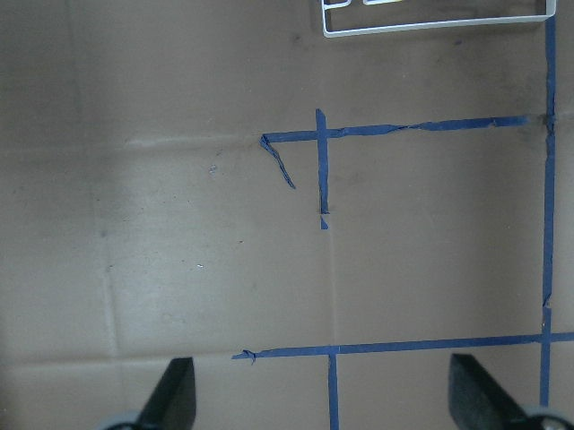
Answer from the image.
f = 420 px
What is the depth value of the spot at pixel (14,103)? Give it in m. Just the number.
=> 0.441
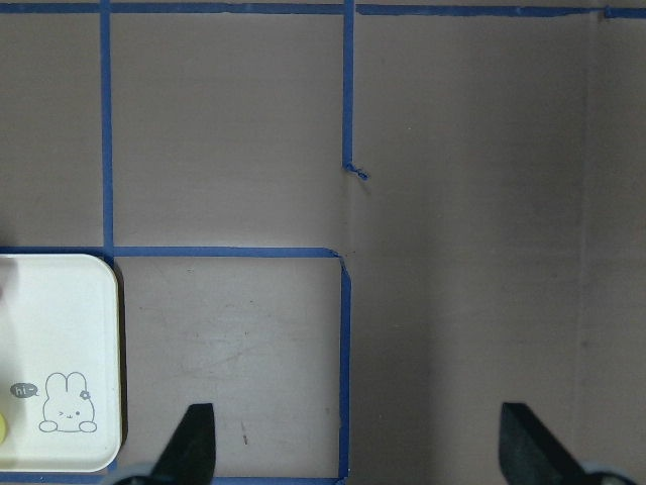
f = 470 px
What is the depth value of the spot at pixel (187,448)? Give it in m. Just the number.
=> 0.118
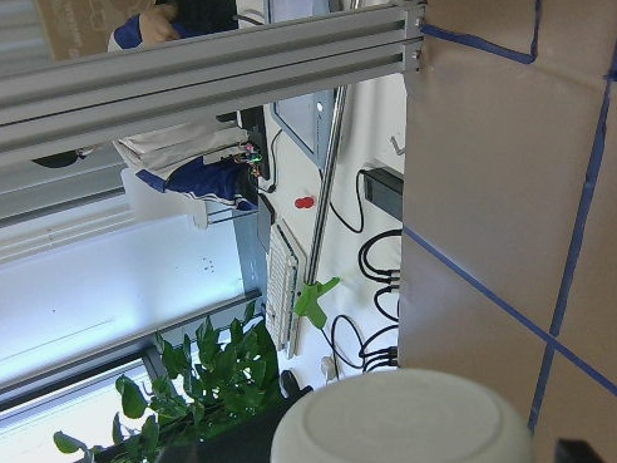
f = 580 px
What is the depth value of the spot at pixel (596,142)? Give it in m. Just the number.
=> 0.433
